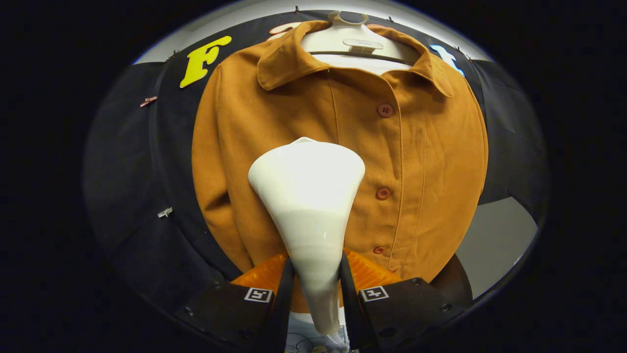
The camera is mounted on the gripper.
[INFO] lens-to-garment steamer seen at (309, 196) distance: 116 millimeters
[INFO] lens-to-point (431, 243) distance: 181 millimeters
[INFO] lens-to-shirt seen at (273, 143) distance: 145 millimeters
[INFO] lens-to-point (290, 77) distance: 111 millimeters
